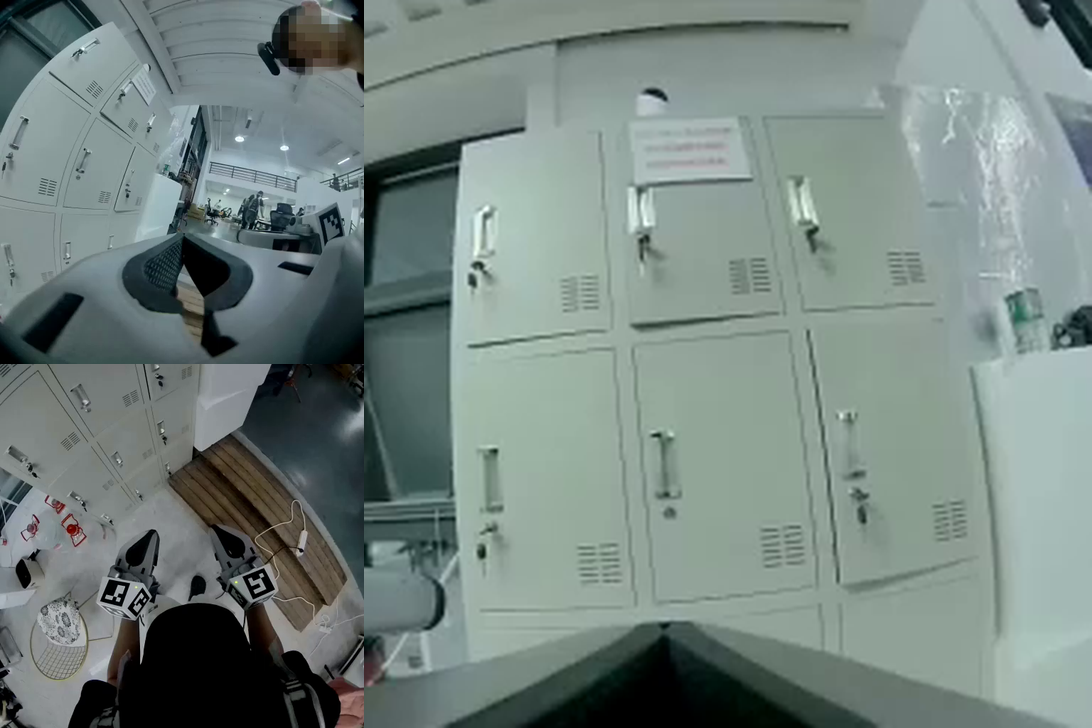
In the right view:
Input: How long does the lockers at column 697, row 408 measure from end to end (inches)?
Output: Estimated 16.4 in.
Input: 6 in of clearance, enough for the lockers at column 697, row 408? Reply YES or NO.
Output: NO
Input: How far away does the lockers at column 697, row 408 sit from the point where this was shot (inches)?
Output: 28.0 in from the camera.
